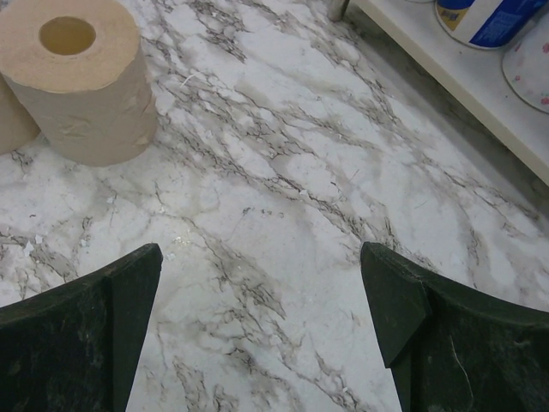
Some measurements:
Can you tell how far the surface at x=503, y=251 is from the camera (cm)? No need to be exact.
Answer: 37
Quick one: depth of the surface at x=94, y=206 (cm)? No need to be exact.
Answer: 32
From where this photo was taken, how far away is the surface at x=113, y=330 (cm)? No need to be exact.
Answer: 10
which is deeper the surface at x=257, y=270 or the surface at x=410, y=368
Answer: surface at x=257, y=270
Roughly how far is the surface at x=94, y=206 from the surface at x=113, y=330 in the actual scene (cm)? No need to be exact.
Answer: 25
